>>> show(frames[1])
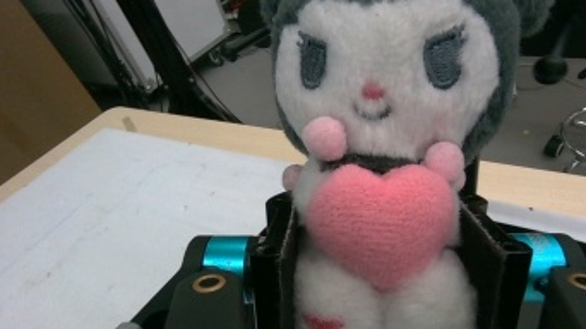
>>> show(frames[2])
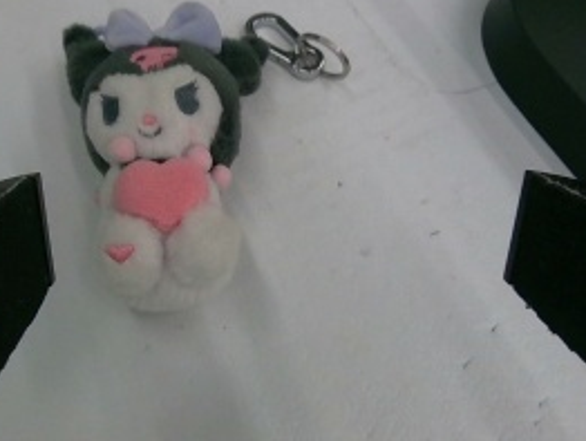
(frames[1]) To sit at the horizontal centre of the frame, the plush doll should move left.
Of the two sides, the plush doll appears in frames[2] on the left.
